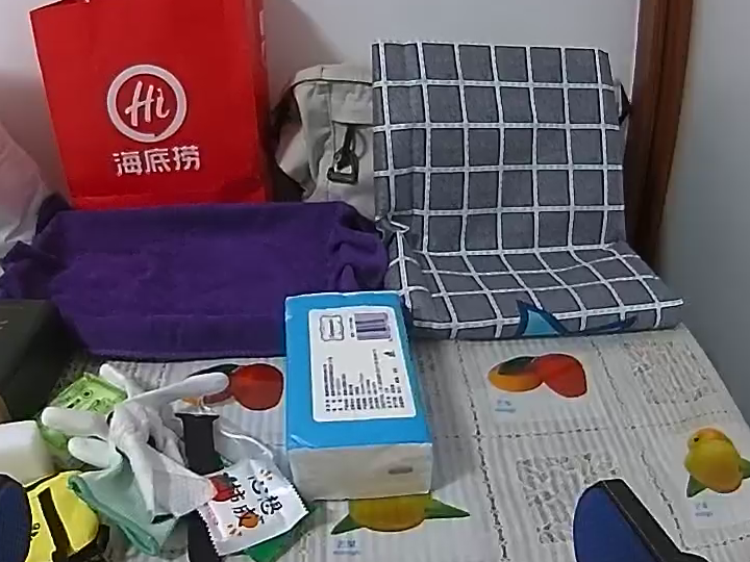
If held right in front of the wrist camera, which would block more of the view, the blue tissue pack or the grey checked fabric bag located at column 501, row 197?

The grey checked fabric bag.

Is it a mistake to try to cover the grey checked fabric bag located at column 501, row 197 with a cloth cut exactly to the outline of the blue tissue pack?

Yes.

